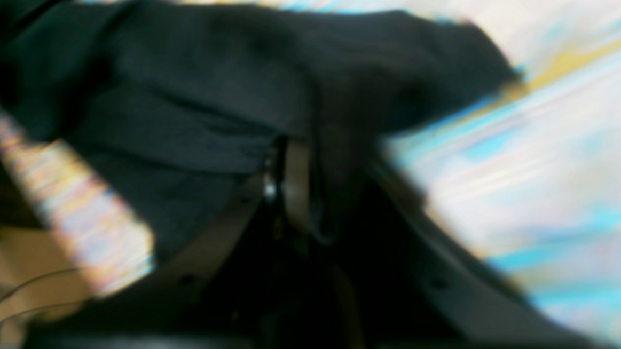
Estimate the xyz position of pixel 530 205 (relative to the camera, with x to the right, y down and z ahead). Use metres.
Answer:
(0.073, 0.010, 0.097)

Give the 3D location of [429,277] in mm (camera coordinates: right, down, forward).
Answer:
(24, 21, 60)

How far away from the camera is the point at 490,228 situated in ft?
0.34

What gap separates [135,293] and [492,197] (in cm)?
10.8

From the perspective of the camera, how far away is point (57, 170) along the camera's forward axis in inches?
8.80

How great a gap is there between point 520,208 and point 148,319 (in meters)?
0.11

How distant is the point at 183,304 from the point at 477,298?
53mm

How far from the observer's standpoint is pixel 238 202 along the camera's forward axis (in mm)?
86

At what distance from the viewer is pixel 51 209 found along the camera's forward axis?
0.787 ft

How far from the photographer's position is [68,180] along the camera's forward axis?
0.716 ft

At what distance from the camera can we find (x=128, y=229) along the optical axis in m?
0.18

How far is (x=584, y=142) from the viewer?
0.296ft

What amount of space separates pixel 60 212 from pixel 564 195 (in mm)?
315

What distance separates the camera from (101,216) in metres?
0.20

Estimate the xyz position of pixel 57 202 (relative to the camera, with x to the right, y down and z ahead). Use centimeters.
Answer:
(-20.3, 2.2, 23.3)

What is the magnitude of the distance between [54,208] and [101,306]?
0.835 feet

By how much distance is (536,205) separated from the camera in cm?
9.6
